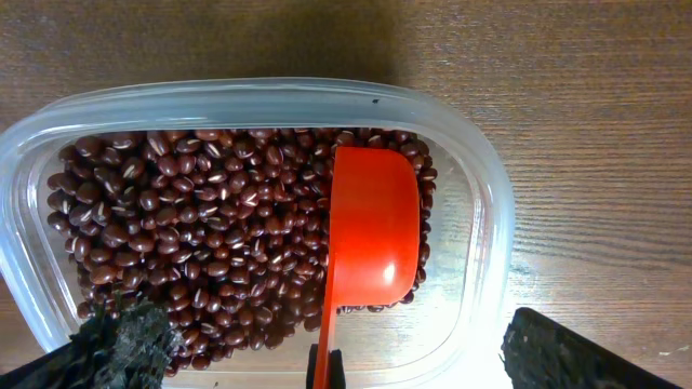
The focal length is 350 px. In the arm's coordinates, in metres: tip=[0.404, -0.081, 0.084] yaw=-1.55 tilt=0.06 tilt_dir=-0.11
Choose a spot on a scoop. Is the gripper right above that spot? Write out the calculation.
Scoop: at (373, 212)
Where the gripper would land: (342, 277)
Error right in the picture ≈ 0.009 m
Error up in the picture ≈ 0.021 m
Picture right, in the arm's axes = (cos(yaw), sin(yaw)) = (cos(-1.55), sin(-1.55)) = (0.021, -1.000)
Picture up, in the arm's axes = (-sin(yaw), cos(yaw)) = (1.000, 0.021)
Move = error right × picture right + error up × picture up = 0.009 × (0.021, -1.000) + 0.021 × (1.000, 0.021) = (0.021, -0.009) m
Goal = tip + move = (0.404, -0.081) + (0.021, -0.009) = (0.425, -0.090) m
Length of the move = √(0.021² + (-0.009)²) = 0.023 m
Lined up (within 0.02 m)? 0.023 ≥ 0.02, so no
